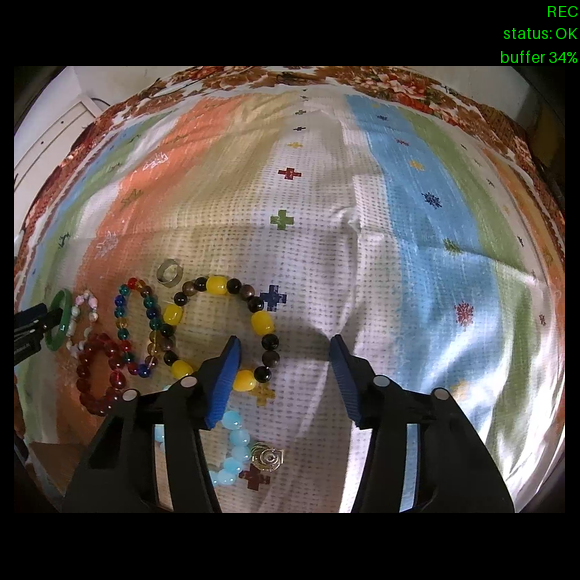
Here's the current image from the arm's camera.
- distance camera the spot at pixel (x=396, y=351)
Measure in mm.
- 112 mm.
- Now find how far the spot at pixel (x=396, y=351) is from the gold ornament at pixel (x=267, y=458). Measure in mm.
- 99 mm.
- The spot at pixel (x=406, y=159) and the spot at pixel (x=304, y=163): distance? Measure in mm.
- 125 mm.
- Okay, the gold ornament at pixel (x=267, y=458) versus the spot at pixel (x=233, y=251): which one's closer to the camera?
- The gold ornament at pixel (x=267, y=458).
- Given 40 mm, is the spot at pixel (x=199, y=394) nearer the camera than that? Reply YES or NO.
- NO.
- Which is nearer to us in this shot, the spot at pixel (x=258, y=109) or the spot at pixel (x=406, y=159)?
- The spot at pixel (x=406, y=159).
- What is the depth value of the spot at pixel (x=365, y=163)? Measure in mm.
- 167 mm.
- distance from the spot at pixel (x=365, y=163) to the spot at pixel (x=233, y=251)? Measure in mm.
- 149 mm.
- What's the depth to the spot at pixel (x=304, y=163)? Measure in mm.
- 170 mm.
